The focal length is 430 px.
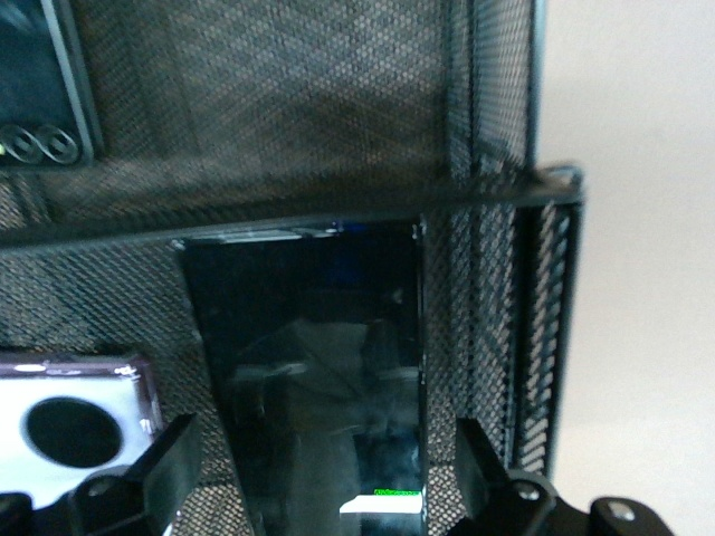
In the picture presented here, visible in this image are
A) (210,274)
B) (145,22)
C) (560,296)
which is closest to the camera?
(560,296)

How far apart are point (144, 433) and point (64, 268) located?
0.573ft

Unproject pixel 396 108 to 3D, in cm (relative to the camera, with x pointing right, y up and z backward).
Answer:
(2.0, 8.9, -23.8)

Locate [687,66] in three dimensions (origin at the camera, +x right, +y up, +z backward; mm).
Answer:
(179, 111, -234)

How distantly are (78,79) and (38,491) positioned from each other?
0.494 ft

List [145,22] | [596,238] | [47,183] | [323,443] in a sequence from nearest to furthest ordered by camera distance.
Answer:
[323,443] < [145,22] < [47,183] < [596,238]

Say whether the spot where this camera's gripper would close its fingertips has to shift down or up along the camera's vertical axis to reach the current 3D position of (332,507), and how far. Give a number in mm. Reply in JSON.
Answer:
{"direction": "down", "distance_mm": 49}

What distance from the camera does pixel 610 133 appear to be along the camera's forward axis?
247mm

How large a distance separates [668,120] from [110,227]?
0.940ft

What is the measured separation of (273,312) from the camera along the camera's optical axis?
6.08 inches

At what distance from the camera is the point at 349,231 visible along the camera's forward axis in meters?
0.140

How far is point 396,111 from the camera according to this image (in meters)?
0.238

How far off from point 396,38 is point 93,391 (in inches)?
8.23

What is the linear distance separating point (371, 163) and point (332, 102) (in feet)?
0.131

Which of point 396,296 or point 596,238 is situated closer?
point 396,296

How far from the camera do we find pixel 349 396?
171 mm

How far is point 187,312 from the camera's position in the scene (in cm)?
28.4

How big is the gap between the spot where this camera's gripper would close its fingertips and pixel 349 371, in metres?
0.022

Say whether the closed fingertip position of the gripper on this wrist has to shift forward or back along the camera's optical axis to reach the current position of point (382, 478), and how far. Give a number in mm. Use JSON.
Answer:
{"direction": "forward", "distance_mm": 27}

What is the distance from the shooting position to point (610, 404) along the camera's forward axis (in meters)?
0.331

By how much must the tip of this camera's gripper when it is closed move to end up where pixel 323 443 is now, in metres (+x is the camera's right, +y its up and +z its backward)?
(-0.005, -0.013, -0.017)

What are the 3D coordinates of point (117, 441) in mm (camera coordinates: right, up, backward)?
(-83, -59, -146)

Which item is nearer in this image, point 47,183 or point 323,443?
point 323,443

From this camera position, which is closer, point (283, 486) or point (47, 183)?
point (283, 486)

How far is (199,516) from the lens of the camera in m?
0.249

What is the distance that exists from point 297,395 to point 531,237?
10.5 centimetres

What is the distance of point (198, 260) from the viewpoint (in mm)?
142
